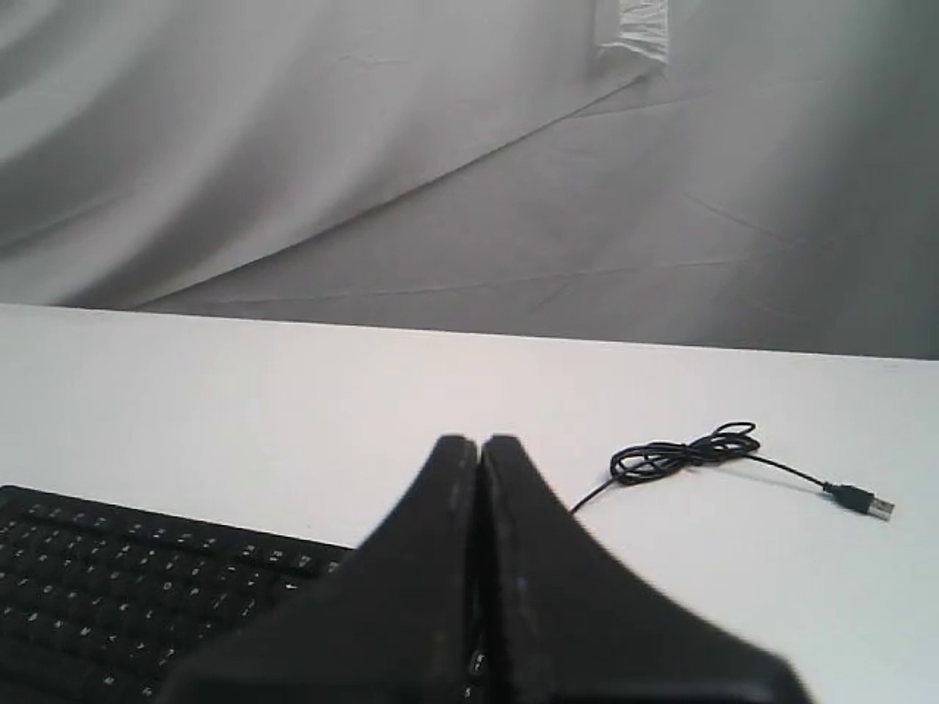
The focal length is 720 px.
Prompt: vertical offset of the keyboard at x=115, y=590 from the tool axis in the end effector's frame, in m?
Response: Down by 0.216 m.

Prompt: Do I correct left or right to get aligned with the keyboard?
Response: Left.

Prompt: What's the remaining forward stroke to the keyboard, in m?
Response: 0.239 m.

